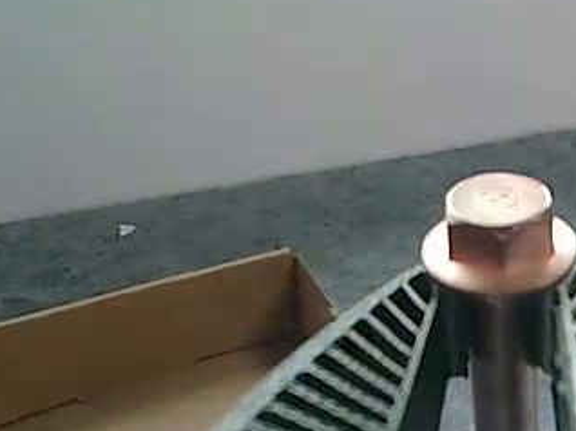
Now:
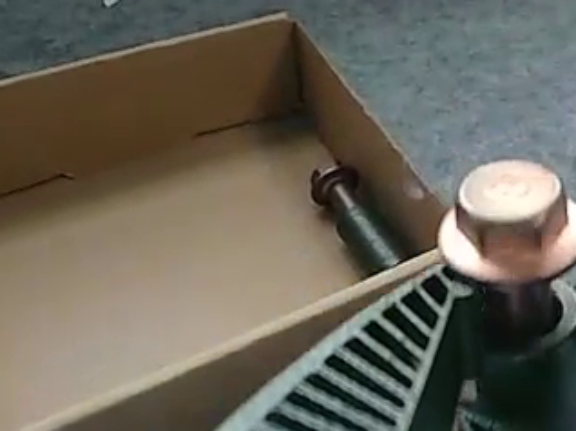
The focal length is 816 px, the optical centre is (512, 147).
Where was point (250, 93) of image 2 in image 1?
[250, 320]
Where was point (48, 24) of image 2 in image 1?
[65, 254]
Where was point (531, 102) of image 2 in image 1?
hidden
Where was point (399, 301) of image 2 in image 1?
on the gripper
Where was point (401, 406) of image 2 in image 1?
on the gripper
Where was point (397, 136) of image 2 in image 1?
hidden
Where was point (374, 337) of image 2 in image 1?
on the gripper
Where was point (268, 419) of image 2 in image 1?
on the gripper
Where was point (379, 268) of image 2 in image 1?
out of view
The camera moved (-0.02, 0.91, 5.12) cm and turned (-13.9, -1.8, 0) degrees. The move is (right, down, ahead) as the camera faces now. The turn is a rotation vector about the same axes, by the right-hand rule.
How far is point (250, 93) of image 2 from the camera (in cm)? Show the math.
Match in image 1: (250, 320)
Lens distortion: small
Corrected for the turn = (250, 320) rotated by (13.9, 1.8, 0) degrees = (283, 119)
Disparity in x = 283 − 250 = 33 px
Pixels from centre = 283 − 512 = -229 px
Depth = (focal length × move right − pixels from centre × move ahead) / disparity = (816 × (-0.02) − (-229) × 5.12) / 33 = (-16.32 − (-1172.48)) / 33 = 1156.16 / 33 = 35.0 cm
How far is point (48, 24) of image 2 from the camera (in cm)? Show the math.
Match in image 1: (65, 254)
Lens distortion: small
Corrected for the turn = (65, 254) rotated by (13.9, 1.8, 0) degrees = (99, 55)
Disparity in x = 99 − 48 = 51 px
Pixels from centre = 99 − 512 = -413 px
Depth = (focal length × move right − pixels from centre × move ahead) / disparity = (816 × (-0.02) − (-413) × 5.12) / 51 = (-16.32 − (-2114.56)) / 51 = 2098.24 / 51 = 41.1 cm
